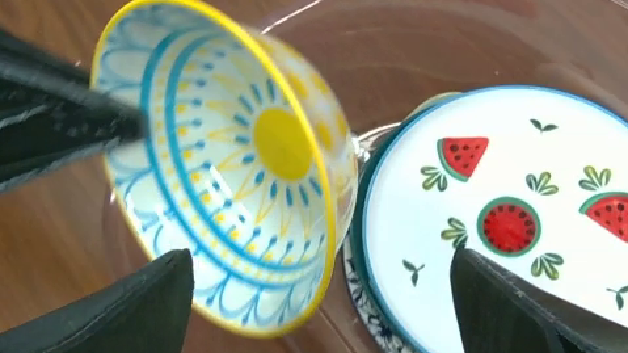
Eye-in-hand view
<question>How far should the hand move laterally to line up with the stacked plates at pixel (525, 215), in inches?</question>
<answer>right 5.3</answer>
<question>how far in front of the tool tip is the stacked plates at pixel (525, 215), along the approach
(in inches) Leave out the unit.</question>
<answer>5.1</answer>
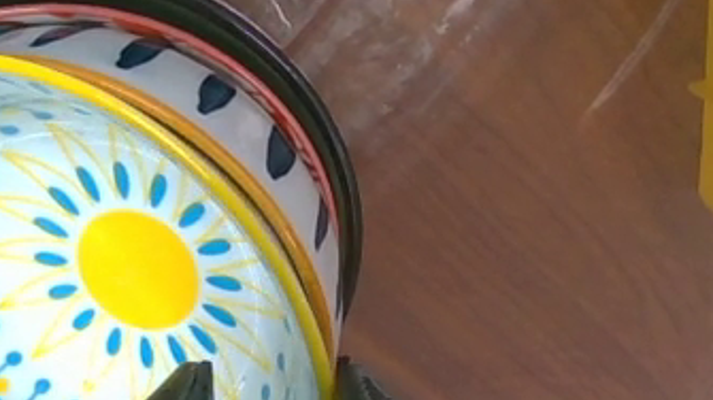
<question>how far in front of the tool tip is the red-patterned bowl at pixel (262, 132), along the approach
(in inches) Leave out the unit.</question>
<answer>1.2</answer>
